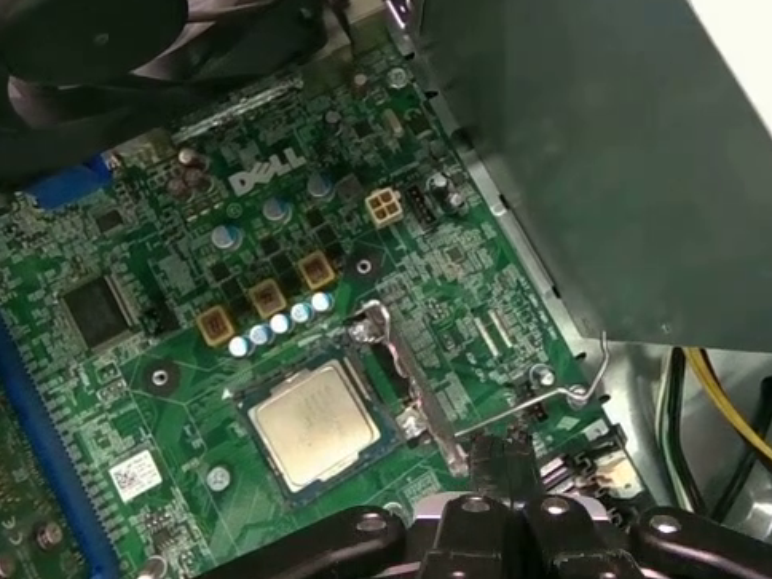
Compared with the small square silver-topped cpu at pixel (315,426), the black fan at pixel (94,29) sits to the left in the photo.
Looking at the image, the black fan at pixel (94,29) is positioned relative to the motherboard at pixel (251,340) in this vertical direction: up.
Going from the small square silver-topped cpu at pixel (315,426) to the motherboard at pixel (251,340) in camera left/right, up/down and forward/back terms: 2 centimetres to the left, 3 centimetres up and 1 centimetre forward.
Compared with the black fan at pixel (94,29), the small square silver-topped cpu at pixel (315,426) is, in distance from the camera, farther.
